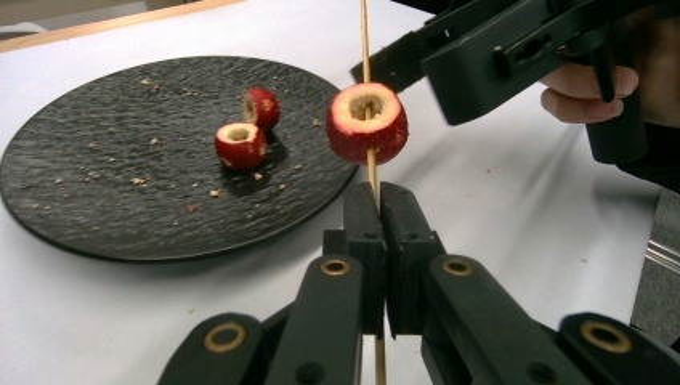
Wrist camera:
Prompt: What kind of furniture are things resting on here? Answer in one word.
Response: Table

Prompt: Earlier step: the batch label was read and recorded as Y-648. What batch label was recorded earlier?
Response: The batch label recorded earlier was Y-648.

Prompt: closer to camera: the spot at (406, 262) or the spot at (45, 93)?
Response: spot at (406, 262)

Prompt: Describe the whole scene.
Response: A black gripper holds a thin wooden stick upright, with a hollowed red fruit threaded on it. Two more of the red fruits sit among crumbs on a dark, textured round plate to the left, on a white surface. At the upper right, a person's hand is on another black device.

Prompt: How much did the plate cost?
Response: I can't tell what the plate cost from this photo.

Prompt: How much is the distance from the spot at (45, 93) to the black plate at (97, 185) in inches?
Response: 6.0

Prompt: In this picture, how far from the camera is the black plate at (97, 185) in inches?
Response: 7.5

